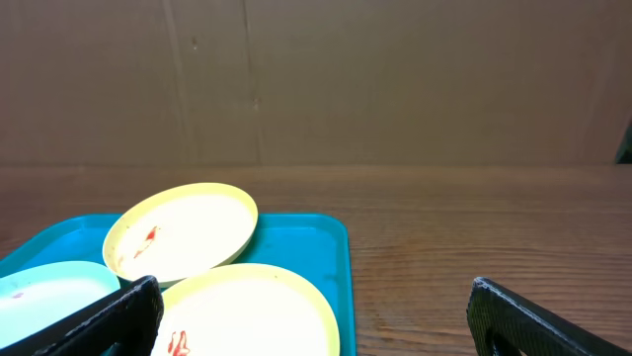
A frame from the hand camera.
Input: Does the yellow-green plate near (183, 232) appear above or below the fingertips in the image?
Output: The yellow-green plate near (183, 232) appears above the fingertips in the image.
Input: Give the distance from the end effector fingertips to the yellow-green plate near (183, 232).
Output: It's 37.3 centimetres.
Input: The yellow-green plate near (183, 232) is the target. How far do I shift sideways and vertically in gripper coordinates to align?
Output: It's 17.4 centimetres to the left and 17.2 centimetres down in the gripper's frame.
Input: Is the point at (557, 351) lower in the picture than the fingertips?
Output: Yes.
